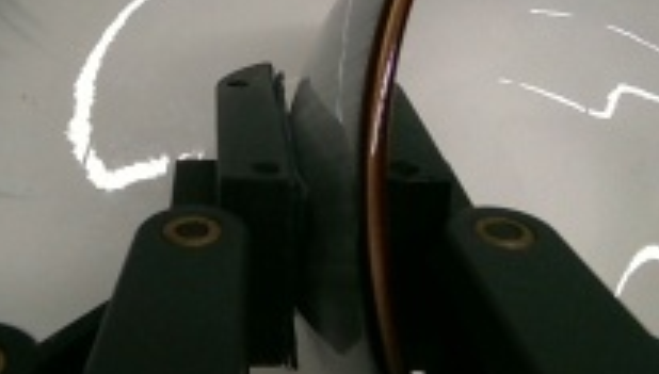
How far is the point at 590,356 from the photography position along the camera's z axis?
0.190 ft

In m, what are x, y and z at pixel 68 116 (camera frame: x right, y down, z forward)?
(-0.049, -0.013, 0.124)

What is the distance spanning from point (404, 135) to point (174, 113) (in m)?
0.064

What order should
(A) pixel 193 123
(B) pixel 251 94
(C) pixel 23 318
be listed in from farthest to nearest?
(A) pixel 193 123, (C) pixel 23 318, (B) pixel 251 94

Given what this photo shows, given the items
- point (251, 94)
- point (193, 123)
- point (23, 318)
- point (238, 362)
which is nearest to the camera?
point (238, 362)

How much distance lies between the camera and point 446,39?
5.44 inches

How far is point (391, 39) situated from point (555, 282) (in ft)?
0.093

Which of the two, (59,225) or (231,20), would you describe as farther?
(231,20)

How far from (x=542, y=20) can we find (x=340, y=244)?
81 millimetres

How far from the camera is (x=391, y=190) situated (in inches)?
2.98

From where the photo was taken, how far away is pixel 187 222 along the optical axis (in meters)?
0.073

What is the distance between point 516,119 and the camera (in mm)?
145

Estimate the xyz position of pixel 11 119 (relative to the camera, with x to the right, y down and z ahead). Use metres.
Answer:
(-0.057, -0.012, 0.117)

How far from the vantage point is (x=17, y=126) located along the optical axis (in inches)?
4.63

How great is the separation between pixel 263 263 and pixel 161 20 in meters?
0.075

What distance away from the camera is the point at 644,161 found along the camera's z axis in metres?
0.147

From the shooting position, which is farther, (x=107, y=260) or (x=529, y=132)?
(x=529, y=132)

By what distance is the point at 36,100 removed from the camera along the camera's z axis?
120 mm

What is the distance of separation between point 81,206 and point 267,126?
54 millimetres

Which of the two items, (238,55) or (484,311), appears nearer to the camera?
(484,311)

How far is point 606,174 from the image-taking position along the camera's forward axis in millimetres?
148

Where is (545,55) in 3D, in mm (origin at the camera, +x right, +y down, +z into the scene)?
(42, -26, 141)

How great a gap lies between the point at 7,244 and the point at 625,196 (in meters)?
0.119
